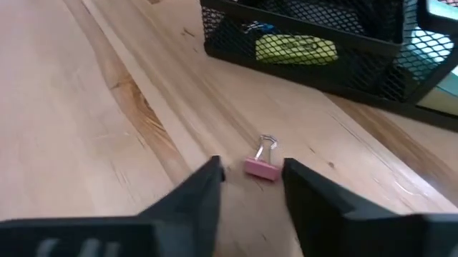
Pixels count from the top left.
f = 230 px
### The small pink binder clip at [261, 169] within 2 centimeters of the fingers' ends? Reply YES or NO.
YES

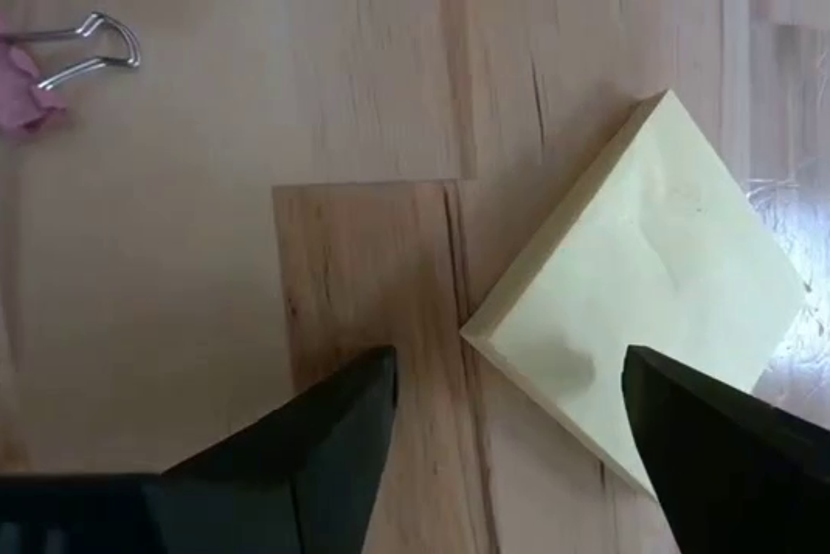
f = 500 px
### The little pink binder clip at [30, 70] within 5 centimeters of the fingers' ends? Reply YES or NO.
NO

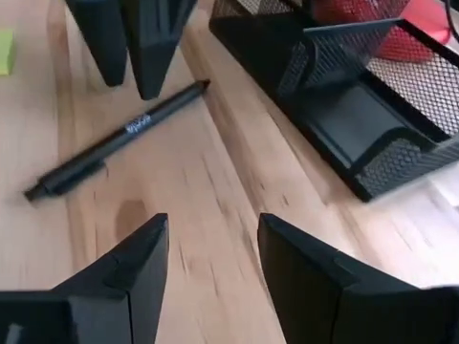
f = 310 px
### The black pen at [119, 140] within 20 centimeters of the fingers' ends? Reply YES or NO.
YES

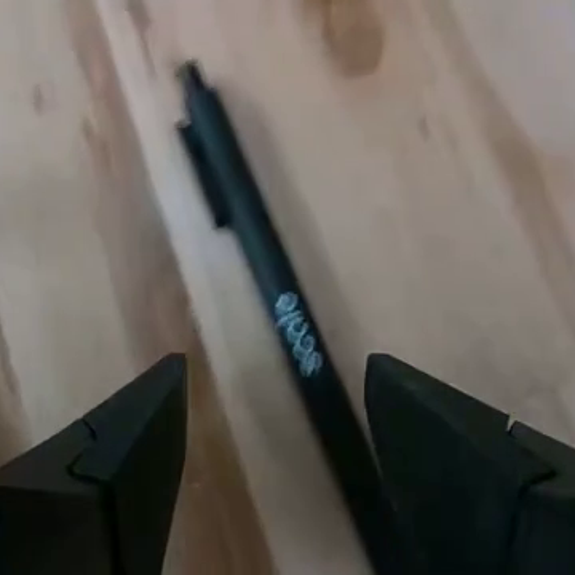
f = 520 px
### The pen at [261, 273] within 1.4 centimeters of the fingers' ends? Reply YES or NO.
NO

